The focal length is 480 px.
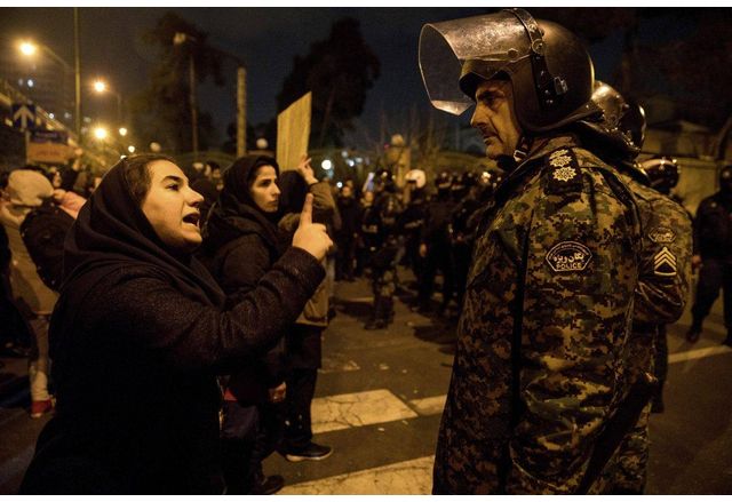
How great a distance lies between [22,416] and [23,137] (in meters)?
17.2

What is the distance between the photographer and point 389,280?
7258mm

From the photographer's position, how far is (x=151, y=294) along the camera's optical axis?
1.45 metres

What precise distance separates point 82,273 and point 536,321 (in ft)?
4.57

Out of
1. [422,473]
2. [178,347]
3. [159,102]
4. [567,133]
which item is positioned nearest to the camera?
[178,347]

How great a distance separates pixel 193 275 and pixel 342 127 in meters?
29.1

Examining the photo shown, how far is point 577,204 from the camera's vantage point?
1.41 meters

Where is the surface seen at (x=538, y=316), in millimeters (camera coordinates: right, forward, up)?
(496, 1394, -188)

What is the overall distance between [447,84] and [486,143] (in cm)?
72

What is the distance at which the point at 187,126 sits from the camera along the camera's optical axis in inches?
1487

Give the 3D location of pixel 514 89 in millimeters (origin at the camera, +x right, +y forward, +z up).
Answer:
(517, 1688, 563)

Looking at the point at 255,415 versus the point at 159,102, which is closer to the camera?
the point at 255,415

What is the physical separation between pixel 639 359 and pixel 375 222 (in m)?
6.16

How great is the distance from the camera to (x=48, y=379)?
461 centimetres

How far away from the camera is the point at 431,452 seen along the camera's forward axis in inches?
148

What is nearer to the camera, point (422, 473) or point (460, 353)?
point (460, 353)

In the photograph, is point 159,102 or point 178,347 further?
point 159,102

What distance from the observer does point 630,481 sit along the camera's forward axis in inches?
77.1

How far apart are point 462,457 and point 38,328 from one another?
419cm

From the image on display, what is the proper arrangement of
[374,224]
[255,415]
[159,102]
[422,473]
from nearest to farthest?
[255,415]
[422,473]
[374,224]
[159,102]

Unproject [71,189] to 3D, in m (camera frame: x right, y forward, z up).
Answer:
(-3.40, 5.58, 0.71)

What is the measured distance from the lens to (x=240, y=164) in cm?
308

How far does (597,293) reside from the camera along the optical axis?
1.36m
